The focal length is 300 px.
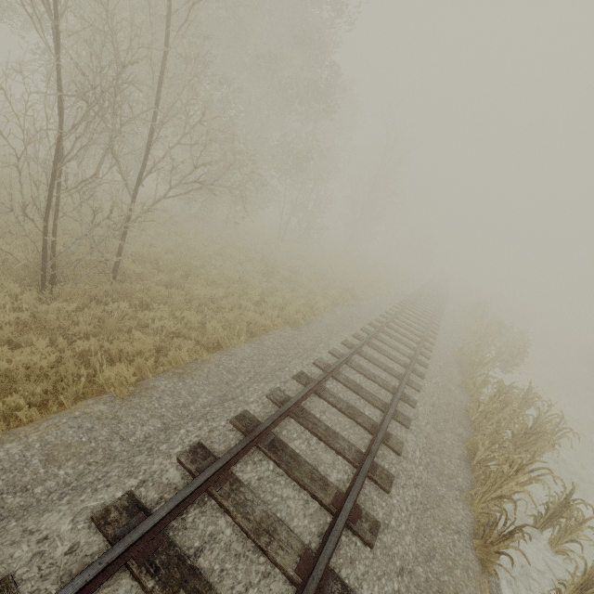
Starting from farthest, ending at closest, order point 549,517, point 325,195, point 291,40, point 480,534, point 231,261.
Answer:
1. point 325,195
2. point 291,40
3. point 231,261
4. point 549,517
5. point 480,534

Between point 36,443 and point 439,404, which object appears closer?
point 36,443

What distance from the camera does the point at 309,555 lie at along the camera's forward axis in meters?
3.29

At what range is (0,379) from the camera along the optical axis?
14.1 feet

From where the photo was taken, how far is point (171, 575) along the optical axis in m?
2.71

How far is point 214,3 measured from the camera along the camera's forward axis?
14008 millimetres

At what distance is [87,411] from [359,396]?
16.6ft

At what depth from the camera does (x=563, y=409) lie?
563 inches

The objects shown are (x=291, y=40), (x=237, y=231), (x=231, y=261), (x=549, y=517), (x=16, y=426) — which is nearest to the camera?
(x=16, y=426)

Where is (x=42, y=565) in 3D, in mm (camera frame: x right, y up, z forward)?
(-2140, -2256, 2494)

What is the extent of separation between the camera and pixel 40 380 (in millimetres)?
4555

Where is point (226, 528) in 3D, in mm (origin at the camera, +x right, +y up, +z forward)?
(-775, -2560, 3283)

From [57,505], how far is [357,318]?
10.4m

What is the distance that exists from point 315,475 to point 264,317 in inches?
210

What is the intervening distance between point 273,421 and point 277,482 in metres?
0.86

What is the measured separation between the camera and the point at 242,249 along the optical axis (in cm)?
1673

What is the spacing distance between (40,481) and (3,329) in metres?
3.66

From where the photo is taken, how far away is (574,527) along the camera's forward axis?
5551 millimetres

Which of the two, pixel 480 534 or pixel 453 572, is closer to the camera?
pixel 453 572

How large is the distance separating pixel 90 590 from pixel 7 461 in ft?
5.73

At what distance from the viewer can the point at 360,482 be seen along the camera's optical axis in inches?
168

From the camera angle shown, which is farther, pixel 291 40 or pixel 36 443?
pixel 291 40
